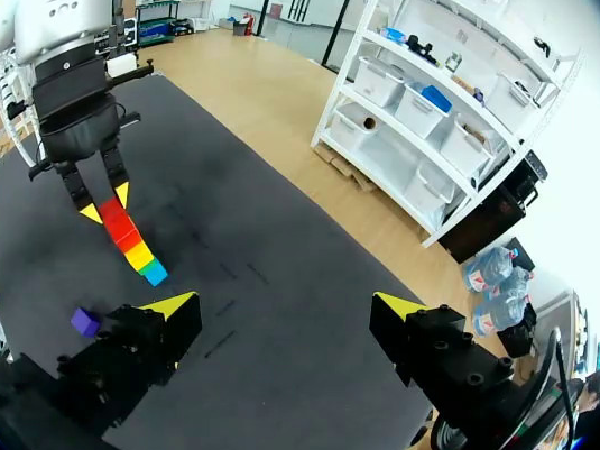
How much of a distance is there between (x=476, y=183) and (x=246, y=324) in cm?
139.9

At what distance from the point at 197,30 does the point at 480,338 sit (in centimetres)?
498.2

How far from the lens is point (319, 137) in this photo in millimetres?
1634

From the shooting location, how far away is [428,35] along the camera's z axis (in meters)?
1.02

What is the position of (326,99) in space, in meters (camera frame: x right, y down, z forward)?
(0.286, -1.301, 2.210)

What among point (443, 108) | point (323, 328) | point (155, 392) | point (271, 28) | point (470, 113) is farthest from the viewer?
point (271, 28)

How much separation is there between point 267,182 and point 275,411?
1.320 ft

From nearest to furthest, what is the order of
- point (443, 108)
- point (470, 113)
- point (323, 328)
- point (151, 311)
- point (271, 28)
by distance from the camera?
point (151, 311) → point (323, 328) → point (443, 108) → point (470, 113) → point (271, 28)

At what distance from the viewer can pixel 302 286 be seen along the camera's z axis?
1.206ft

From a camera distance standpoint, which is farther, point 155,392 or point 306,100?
point 306,100

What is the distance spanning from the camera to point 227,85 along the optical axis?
188.7cm

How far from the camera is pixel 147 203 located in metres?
0.36

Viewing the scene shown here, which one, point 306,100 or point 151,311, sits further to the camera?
point 306,100

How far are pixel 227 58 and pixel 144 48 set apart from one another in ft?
4.36

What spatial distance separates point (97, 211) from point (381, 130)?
1.94 meters

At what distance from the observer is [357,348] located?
1.093 feet

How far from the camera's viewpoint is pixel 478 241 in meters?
1.30

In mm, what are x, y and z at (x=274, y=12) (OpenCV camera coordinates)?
(-376, -3243, 2534)

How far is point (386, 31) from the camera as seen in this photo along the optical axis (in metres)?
0.92

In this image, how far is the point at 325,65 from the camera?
2.75 m

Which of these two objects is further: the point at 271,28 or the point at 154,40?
the point at 271,28

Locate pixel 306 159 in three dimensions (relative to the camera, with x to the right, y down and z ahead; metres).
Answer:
(0.048, -0.453, 1.613)

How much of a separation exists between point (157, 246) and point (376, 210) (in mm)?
1415
